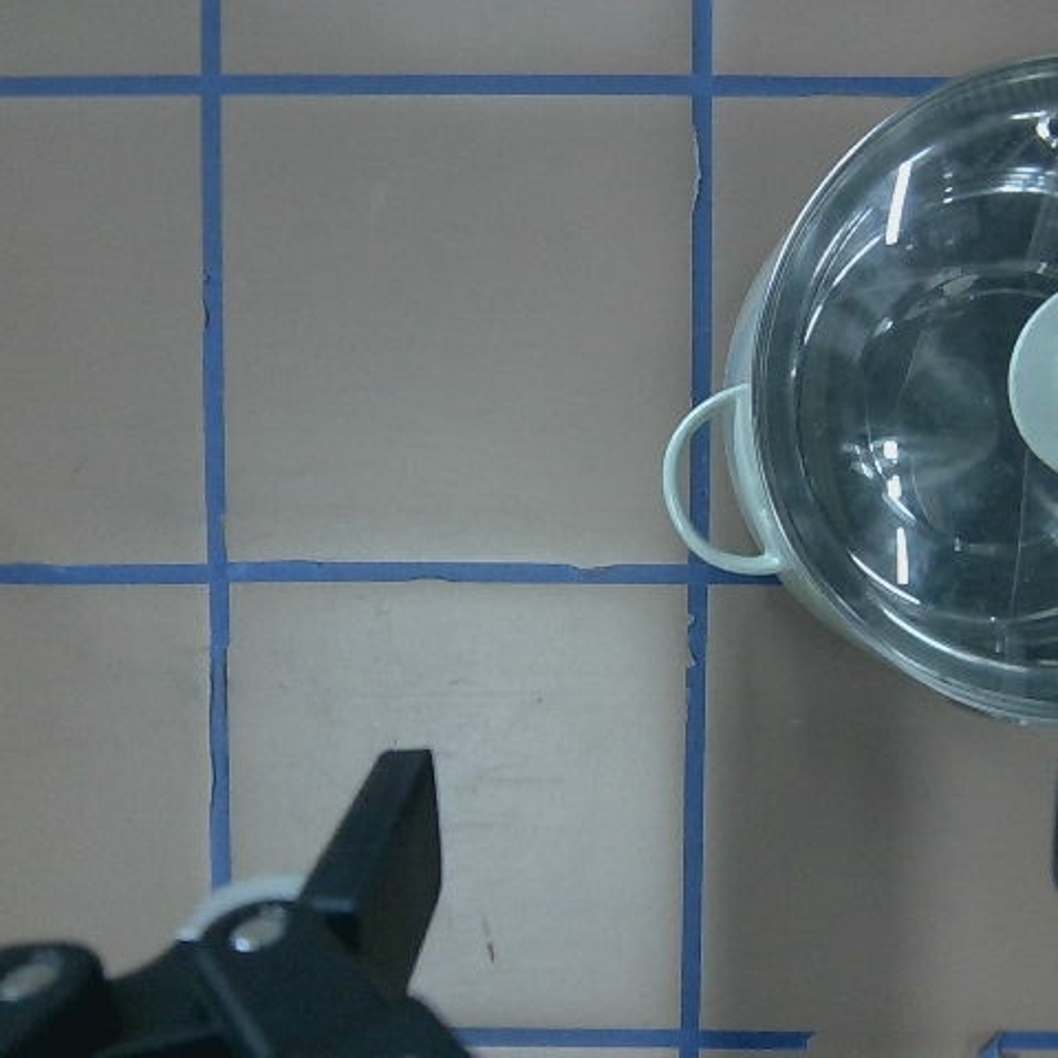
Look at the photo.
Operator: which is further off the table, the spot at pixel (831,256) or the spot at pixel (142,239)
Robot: the spot at pixel (831,256)
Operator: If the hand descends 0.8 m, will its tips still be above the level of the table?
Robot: no
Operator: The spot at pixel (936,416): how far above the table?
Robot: 0.071 m
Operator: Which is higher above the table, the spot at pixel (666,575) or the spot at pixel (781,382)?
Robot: the spot at pixel (781,382)
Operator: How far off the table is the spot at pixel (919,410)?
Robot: 0.072 m
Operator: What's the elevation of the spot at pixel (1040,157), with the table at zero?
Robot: 0.110 m
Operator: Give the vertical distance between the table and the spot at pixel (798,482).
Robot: 0.129 m
